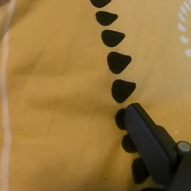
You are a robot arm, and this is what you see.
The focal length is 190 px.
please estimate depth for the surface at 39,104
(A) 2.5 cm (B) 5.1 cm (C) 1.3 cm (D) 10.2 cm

D

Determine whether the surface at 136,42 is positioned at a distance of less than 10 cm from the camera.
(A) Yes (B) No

B

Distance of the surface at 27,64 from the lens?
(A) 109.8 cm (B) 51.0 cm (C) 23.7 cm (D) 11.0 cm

D

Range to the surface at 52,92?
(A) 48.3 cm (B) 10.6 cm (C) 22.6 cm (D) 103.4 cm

B

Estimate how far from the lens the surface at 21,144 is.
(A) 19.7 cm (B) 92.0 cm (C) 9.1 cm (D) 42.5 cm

C

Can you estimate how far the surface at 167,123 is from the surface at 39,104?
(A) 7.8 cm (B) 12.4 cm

A

